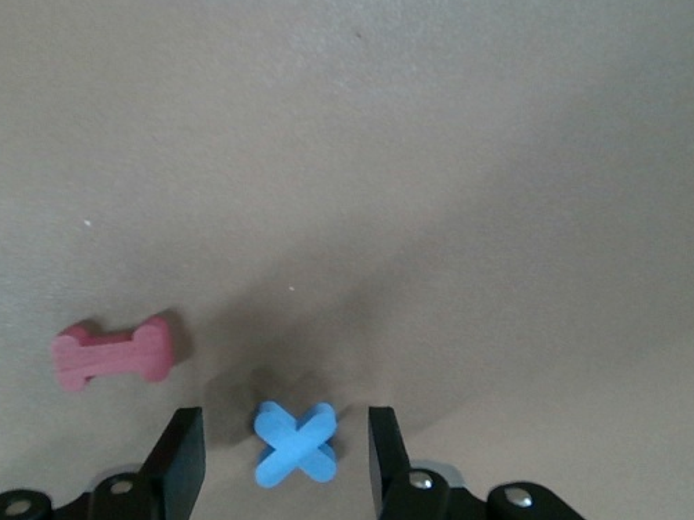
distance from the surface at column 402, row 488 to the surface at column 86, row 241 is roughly 10.7 cm
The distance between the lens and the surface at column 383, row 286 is 16.2 cm.
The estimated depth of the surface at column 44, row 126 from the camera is 14.2 cm.
